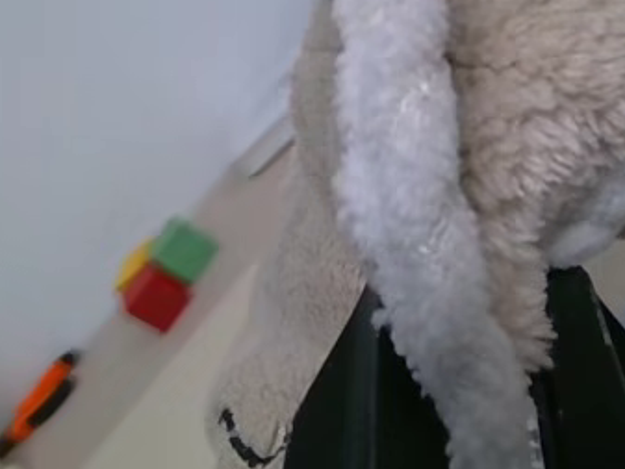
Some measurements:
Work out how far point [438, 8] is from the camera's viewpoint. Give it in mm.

Roughly 66 mm

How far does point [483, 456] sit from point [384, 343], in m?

Roughly 0.013 m

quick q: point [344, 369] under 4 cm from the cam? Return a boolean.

False

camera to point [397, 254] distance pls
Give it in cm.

Roughly 6.2 cm

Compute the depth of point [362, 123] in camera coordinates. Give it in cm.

Roughly 6.3 cm

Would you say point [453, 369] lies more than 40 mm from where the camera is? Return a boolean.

True

